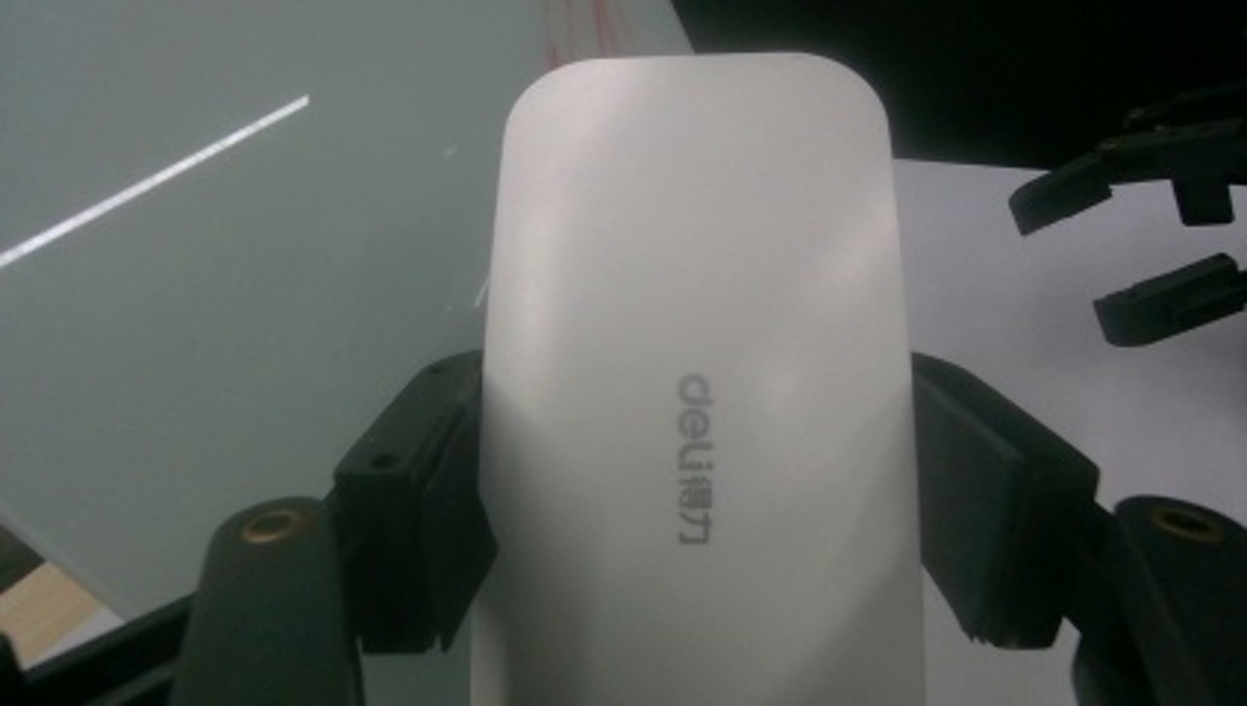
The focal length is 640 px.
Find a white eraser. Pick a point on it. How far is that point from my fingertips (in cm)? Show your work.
Where the fingertips would meet: pixel (678, 395), depth: about 11.4 cm
White eraser: pixel (698, 480), depth: about 8.2 cm
Ahead = object depth - fingertip depth = 8.2 - 11.4 = -3.2 cm
Right of the fingertips: about 0.0 cm
Down from the fingertips: about 0.9 cm
Distance = sqrt(ahead^2 + right^2 + down^2) = sqrt((-3.2)^2 + 0.0^2 + 0.9^2) = 3.3 cm
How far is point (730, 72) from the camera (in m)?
0.093
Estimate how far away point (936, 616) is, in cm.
24.5
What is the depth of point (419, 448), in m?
0.071
